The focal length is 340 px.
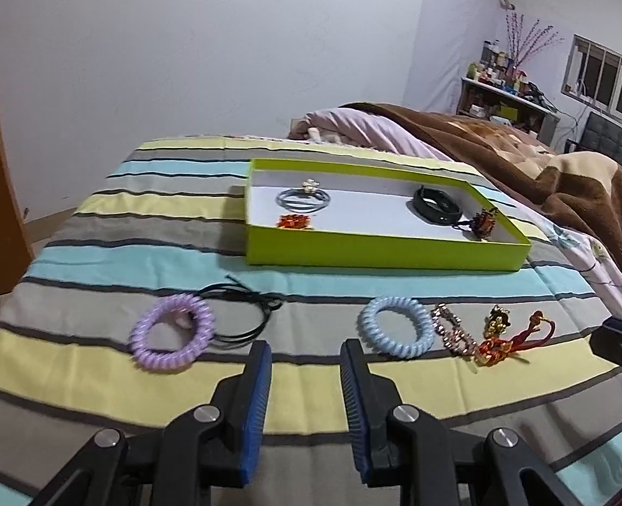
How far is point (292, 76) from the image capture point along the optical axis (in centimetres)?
136.8

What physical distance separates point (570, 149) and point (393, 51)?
141.6cm

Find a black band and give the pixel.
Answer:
(437, 205)

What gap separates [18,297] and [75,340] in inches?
3.12

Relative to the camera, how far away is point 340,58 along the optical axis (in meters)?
1.446

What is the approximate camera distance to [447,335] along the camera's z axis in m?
0.222

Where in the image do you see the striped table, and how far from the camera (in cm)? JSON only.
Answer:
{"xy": [82, 406], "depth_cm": 13.5}

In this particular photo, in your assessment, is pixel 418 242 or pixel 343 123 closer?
pixel 418 242

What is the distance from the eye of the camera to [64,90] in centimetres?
83.5

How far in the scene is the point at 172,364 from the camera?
0.166 m

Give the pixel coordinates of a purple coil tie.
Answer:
[172,333]

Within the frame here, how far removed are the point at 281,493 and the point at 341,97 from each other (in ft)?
5.686

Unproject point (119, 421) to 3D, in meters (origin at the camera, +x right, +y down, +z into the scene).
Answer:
(-0.098, 0.086, 0.136)

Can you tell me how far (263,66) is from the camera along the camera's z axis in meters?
1.257

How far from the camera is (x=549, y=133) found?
1929mm

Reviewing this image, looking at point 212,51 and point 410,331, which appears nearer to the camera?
point 410,331

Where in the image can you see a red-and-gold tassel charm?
[505, 338]

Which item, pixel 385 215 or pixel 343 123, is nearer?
pixel 385 215

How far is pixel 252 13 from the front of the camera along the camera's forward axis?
108.4 centimetres

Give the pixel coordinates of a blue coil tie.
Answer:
[396,334]

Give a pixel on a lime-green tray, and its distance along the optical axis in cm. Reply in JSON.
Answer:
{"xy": [385, 252], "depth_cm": 26.3}

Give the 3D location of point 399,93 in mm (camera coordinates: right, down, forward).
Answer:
(538, -969, 1819)

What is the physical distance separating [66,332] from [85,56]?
3.810ft
